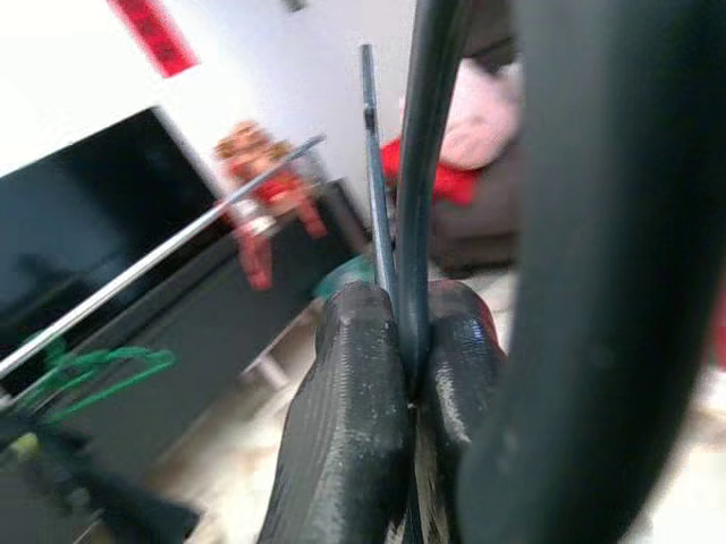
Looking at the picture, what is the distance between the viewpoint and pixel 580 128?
0.058 m

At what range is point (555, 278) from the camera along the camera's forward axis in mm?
62

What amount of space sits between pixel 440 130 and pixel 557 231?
0.024 metres

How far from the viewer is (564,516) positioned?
0.064 metres

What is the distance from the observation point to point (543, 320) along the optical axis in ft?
0.209

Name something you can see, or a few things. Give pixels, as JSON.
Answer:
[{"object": "thin dark hanger wire", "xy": [414, 170]}]

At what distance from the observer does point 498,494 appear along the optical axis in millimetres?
70

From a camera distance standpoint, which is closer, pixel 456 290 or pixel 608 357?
pixel 608 357

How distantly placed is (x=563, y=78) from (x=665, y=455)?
0.051 meters

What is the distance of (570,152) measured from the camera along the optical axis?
5.9 centimetres

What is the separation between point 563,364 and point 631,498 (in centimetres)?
2.0

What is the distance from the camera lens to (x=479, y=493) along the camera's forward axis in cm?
7.4

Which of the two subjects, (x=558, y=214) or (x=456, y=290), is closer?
(x=558, y=214)

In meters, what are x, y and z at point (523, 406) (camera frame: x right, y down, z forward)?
(0.023, 0.020, 0.066)

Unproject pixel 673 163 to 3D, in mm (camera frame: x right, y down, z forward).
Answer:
(38, -13, 55)

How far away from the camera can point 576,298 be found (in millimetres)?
61
